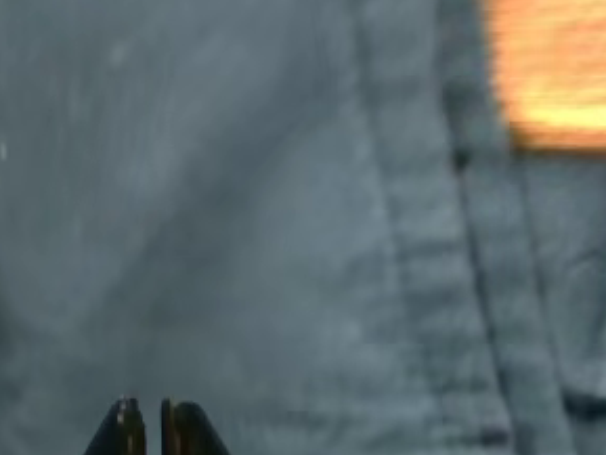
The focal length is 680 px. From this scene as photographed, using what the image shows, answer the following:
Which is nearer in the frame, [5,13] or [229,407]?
[5,13]

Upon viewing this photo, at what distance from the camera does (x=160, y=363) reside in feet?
0.51

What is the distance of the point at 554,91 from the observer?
0.371 feet

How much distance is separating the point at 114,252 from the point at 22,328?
0.04m

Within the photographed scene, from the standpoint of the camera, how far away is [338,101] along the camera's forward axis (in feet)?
0.39

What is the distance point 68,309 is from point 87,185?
0.04 m

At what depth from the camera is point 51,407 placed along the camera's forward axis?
17.4 cm

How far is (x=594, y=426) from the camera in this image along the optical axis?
0.451 ft

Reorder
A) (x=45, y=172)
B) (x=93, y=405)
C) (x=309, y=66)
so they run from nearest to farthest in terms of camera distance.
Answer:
(x=309, y=66) → (x=45, y=172) → (x=93, y=405)

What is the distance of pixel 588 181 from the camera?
118mm

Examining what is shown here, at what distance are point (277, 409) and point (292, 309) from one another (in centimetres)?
2.7

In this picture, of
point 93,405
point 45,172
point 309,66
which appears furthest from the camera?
point 93,405

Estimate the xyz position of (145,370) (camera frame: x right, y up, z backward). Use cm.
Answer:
(-3.7, -3.3, -15.8)

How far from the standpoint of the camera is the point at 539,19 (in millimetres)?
109

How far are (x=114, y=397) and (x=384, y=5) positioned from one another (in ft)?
0.37

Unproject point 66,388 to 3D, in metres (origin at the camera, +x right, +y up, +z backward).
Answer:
(-0.061, -0.042, -0.169)

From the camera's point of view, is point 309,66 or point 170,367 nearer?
point 309,66

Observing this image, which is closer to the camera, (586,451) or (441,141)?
(441,141)

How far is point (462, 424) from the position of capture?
14.2cm

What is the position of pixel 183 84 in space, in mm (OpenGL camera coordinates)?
(-22, 26, -122)

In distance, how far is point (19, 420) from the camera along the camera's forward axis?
18.1 centimetres

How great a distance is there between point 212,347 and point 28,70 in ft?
0.23

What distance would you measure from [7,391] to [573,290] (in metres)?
0.14
